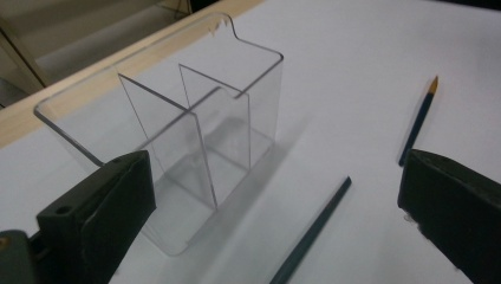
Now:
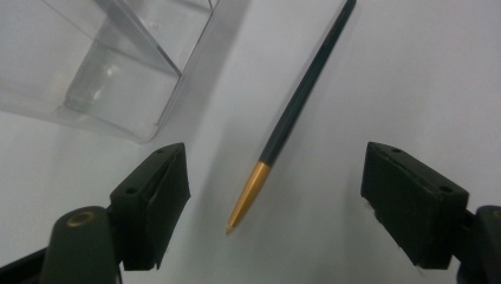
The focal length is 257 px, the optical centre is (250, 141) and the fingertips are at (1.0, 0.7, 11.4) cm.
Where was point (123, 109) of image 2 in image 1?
[166, 225]
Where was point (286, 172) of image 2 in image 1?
out of view
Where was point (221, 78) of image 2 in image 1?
[246, 218]
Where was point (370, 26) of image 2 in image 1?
[362, 201]
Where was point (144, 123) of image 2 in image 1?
[178, 240]
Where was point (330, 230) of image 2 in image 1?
out of view
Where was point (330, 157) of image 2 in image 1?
out of view
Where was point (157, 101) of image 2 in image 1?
[194, 224]
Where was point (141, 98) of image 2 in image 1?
[182, 220]
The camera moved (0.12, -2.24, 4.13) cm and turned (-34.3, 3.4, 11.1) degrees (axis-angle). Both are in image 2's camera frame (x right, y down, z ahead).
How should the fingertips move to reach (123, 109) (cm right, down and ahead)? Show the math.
Match in image 1: (166, 225)
Lens distortion: small
Corrected for the turn = (166, 225) rotated by (34.3, -3.4, -11.1) degrees = (154, 84)
Parallax in x = 154 - 123 = 31 px
Pixels from centre = 154 - 250 = -96 px
Depth = (focal length * move right - pixels from centre * move ahead) / parallax = (257 * 0.12 - (-96) * 4.13) / 31 = (30.84 - (-396.48)) / 31 = 427.32 / 31 = 13.8 cm
Right of the camera = (x - centre x) * depth / focal length = (123 - 250) * 13.8 / 257 = -6.8 cm
Down from the camera = (y - centre y) * depth / focal length = (109 - 141) * 13.8 / 257 = -1.7 cm
From the fingertips = (right, down, depth) - fingertips = (-6.8, -1.7, 13.8) - (1.0, 0.7, 11.4) = (-7.8, -2.4, 2.4) cm
Between the fingers? no
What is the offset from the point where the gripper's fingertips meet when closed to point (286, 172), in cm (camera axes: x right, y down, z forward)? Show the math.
Match in image 1: out of view, so can't triangulate
Estimated depth: about 13.4 cm
Right of the camera = (x - centre x) * depth / focal length = (286 - 250) * 13.4 / 257 = 1.9 cm
Down from the camera = (y - centre y) * depth / focal length = (172 - 141) * 13.4 / 257 = 1.6 cm
From the fingertips = (right, down, depth) - fingertips = (1.9, 1.6, 13.4) - (1.0, 0.7, 11.4) = (0.9, 0.9, 2.0) cm
Between the fingers? no
